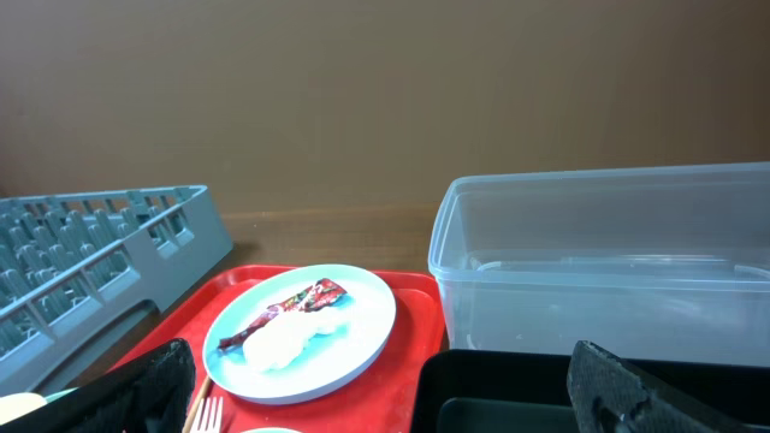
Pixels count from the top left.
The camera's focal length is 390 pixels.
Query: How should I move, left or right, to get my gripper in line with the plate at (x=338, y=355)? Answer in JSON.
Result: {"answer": "left"}
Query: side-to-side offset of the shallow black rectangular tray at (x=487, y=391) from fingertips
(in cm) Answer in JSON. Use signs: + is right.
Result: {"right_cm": 7.9}
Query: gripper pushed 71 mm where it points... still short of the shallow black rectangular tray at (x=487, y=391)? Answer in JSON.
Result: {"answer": true}
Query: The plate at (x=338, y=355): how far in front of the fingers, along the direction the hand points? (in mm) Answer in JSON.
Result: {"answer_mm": 191}
